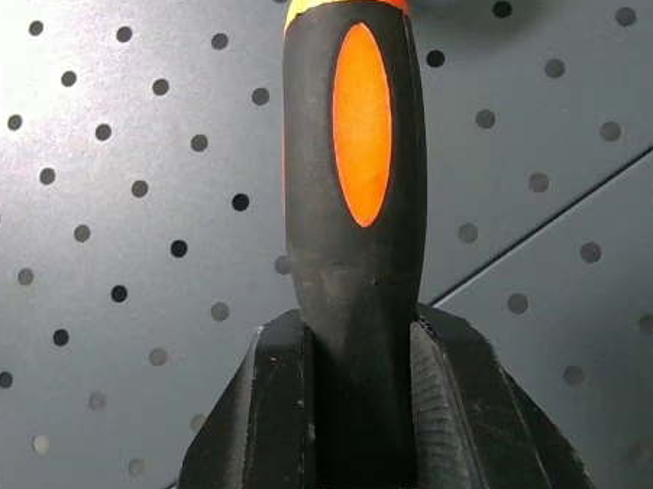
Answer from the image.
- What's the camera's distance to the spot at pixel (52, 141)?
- 197 mm.
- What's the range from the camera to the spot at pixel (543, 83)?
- 176 mm.
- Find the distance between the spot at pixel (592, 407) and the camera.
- 159 mm.
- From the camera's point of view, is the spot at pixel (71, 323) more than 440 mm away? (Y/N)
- N.
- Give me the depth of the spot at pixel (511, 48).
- 179 mm.
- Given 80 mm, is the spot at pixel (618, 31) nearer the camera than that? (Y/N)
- N.
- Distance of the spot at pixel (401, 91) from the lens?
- 91 mm.
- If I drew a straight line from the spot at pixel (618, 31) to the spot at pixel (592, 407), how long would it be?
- 111 mm.
